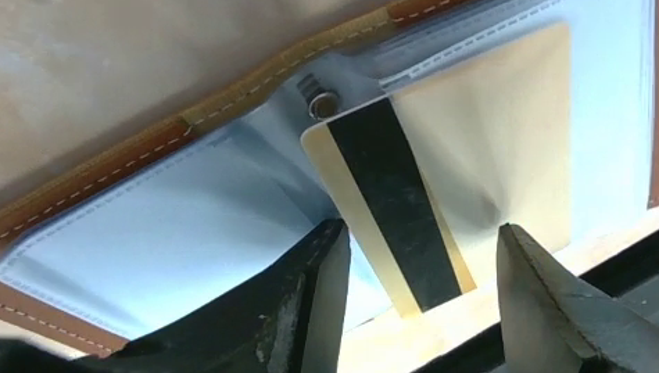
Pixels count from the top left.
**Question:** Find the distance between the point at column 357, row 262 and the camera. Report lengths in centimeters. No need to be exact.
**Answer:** 15 centimeters

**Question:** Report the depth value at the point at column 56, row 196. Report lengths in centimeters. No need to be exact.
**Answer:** 12 centimeters

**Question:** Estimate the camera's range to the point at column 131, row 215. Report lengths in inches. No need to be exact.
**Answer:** 5 inches

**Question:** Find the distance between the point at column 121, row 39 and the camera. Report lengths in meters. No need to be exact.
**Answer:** 0.11 meters

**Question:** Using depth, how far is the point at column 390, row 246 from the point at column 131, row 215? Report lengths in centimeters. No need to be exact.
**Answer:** 6 centimeters

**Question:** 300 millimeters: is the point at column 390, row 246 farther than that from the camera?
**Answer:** no

